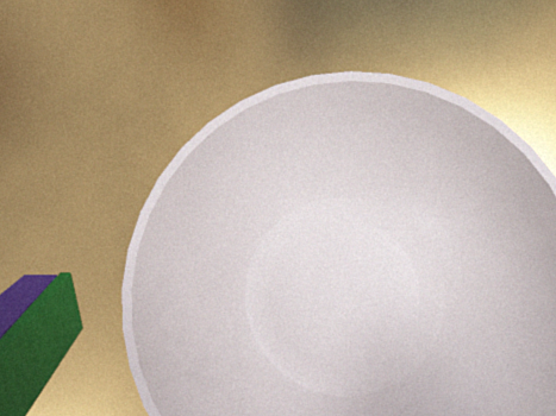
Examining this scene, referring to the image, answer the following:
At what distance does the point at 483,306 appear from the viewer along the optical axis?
0.491ft

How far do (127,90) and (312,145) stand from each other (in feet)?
0.283

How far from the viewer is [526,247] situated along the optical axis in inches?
5.48

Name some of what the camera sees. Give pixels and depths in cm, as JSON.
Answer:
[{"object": "bowl", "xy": [358, 304], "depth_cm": 16.2}]

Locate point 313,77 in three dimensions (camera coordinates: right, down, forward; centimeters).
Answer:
(1.1, -4.0, 14.1)

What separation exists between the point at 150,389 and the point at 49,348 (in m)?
0.057

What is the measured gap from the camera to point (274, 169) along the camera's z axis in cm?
16.2

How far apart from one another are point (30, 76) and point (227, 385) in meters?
0.155

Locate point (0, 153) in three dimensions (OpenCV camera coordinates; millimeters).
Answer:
(-117, -23, 191)

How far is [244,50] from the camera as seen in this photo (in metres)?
0.190

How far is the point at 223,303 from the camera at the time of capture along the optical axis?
16.1cm

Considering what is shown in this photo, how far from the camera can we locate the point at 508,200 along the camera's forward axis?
0.141 metres

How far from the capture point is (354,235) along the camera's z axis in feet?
0.547

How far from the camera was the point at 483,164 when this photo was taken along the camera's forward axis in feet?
0.467

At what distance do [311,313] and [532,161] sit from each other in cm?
8.7
